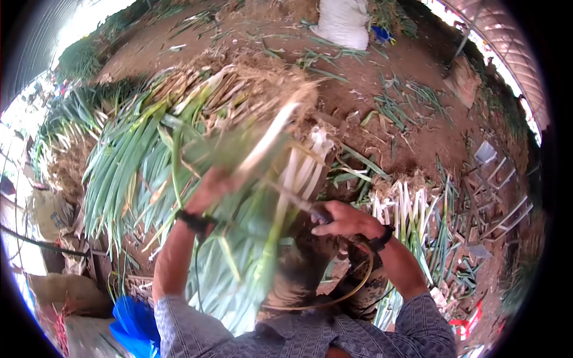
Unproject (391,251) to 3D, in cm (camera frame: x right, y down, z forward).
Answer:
(24.3, 16.5, 29.7)

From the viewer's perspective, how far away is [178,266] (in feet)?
0.983

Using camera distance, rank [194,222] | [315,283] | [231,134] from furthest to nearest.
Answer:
1. [231,134]
2. [315,283]
3. [194,222]

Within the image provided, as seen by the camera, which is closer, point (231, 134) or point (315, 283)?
point (315, 283)

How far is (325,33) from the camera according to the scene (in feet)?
4.352

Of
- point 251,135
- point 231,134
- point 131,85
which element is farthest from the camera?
point 131,85

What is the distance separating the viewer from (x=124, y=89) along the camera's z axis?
1266 mm

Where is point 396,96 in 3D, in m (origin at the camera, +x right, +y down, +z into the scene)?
(0.989, -0.608, 1.149)

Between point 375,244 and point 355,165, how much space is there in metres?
0.675

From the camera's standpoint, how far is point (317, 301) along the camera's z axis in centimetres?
41.5

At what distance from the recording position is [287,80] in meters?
0.752

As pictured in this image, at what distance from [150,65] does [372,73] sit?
7.415 ft

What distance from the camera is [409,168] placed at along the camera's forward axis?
35.81 inches

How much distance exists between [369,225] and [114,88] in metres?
2.231

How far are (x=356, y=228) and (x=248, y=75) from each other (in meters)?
0.674

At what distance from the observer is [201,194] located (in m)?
0.361

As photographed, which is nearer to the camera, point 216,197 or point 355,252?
point 216,197

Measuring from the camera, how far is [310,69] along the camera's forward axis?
121.6 cm

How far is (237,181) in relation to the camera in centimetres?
40.2

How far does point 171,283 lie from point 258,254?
0.898ft

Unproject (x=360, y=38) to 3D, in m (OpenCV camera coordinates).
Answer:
(0.802, -1.253, 1.234)

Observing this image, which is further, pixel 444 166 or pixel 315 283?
pixel 444 166

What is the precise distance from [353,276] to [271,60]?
0.877 m
